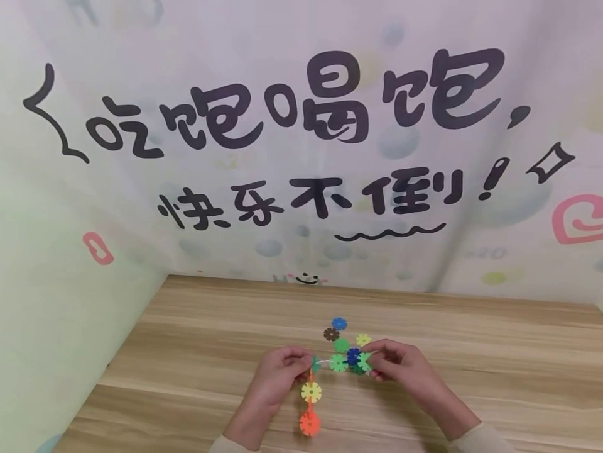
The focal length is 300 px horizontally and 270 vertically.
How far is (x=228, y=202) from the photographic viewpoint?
554 mm

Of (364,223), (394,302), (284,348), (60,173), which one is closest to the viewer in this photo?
(60,173)

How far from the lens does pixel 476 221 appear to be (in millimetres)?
559

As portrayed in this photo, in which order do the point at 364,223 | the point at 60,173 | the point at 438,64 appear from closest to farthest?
1. the point at 438,64
2. the point at 60,173
3. the point at 364,223

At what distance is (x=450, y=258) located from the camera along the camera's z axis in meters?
0.644

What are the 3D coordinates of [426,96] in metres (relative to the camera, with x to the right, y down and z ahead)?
(0.163, -0.187, 0.399)

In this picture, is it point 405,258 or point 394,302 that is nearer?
point 405,258

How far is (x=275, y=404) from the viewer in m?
0.450

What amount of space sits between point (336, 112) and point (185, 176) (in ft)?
0.932

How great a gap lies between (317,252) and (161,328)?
396mm

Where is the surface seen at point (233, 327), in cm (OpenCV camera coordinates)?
(-15.0, 24.8, 65.9)

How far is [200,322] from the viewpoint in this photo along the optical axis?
0.671 m

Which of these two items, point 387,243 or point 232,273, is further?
point 232,273

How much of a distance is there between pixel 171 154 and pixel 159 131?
45mm

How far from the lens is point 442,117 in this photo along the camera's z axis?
1.365 ft

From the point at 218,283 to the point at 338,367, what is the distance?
0.396 metres

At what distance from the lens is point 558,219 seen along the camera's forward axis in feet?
1.810

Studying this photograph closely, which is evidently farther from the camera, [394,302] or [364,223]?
[394,302]

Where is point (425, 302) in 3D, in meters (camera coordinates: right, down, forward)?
(0.287, 0.192, 0.707)

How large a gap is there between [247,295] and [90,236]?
1.197 ft

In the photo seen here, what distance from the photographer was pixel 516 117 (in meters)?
0.416

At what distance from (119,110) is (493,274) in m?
0.792

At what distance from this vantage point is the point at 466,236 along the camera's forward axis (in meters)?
0.594
